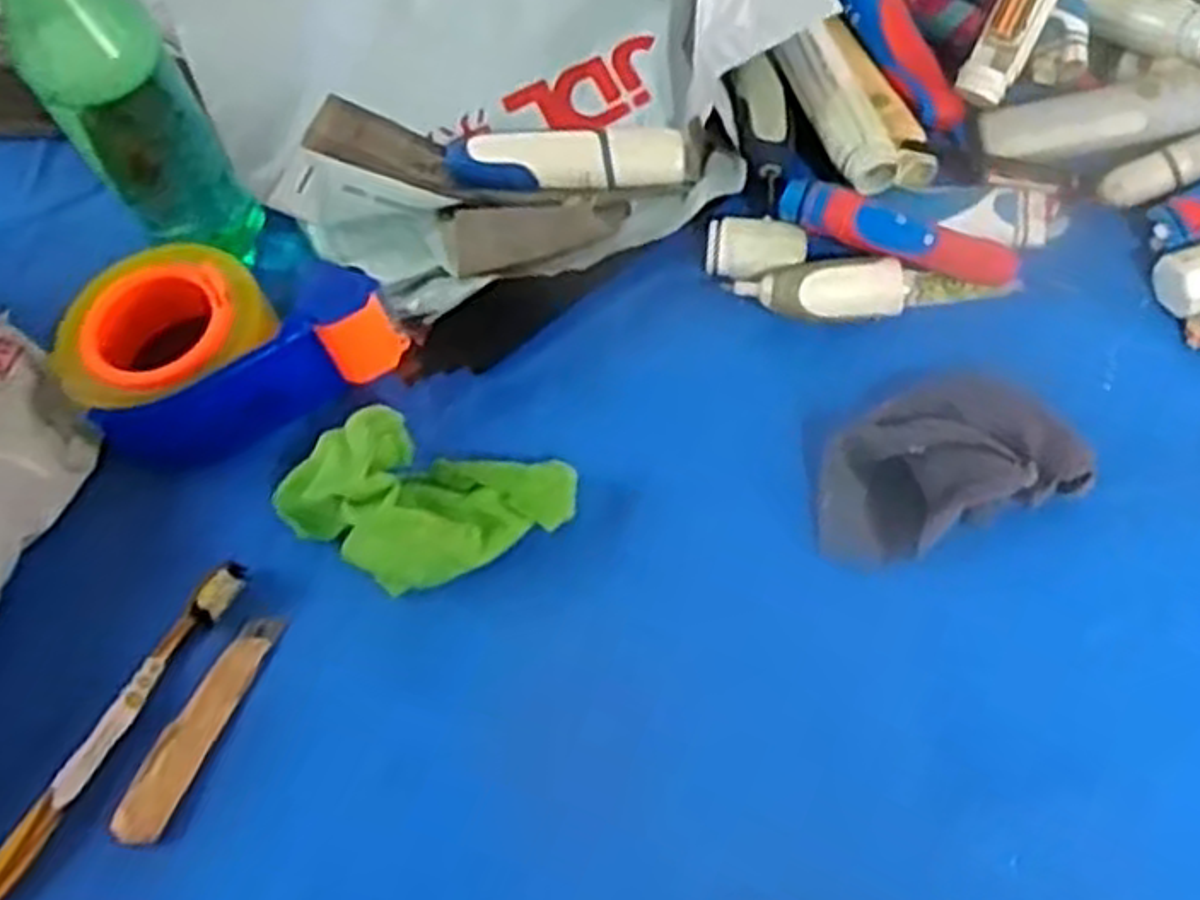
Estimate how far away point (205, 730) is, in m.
0.528
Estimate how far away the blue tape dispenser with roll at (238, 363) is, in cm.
60.4
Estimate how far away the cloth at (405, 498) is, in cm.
56.1
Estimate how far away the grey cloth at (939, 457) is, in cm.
56.7
